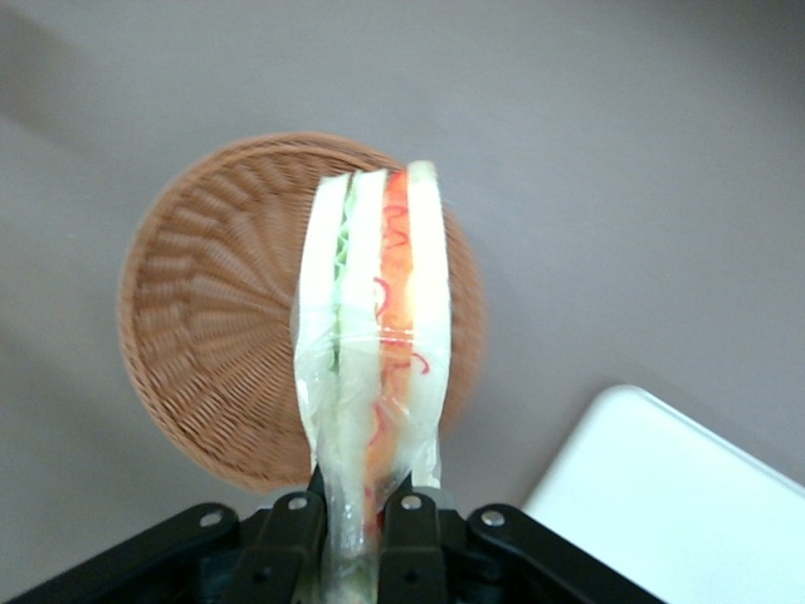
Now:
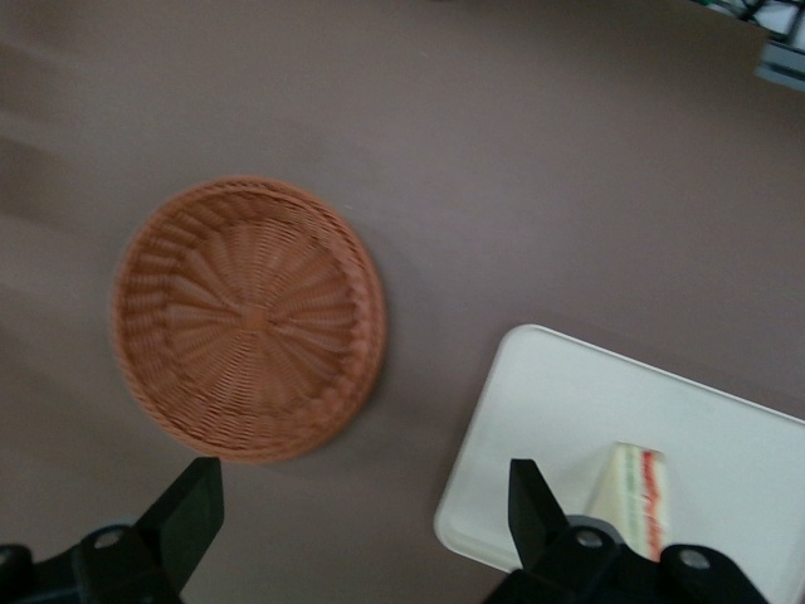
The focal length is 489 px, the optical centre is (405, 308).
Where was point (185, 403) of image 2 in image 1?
[197, 403]
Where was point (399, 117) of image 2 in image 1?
[534, 105]
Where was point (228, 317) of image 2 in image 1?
[270, 306]
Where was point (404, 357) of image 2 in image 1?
[476, 397]
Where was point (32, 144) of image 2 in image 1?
[45, 24]
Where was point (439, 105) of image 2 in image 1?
[587, 101]
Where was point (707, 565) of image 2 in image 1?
on the gripper
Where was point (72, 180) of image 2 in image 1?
[94, 86]
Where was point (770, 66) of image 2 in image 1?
out of view
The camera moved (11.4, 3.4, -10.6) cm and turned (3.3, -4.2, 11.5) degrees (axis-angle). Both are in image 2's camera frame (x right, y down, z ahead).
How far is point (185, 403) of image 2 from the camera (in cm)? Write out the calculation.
In image 1: (197, 403)
Lens distortion: small
Without the rotation = (197, 403) rotated by (-3.3, 4.2, -11.5) degrees = (260, 465)
Shift in x = 260 - 185 = 75 px
Pixels from centre = 260 - 405 = -145 px
Depth = (focal length · move right - pixels from centre · move ahead) / shift = (489 · 11.4 - (-145) · (-10.6)) / 75 = (5574.6 - 1537) / 75 = 4037.6 / 75 = 53.8 cm
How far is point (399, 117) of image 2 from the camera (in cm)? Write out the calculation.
In image 1: (534, 105)
Lens distortion: small
Without the rotation = (534, 105) rotated by (-3.3, 4.2, -11.5) degrees = (529, 109)
Shift in x = 529 - 399 = 130 px
Pixels from centre = 529 - 405 = 124 px
Depth = (focal length · move right - pixels from centre · move ahead) / shift = (489 · 11.4 - 124 · (-10.6)) / 130 = (5574.6 - (-1314.4)) / 130 = 6889 / 130 = 53.0 cm
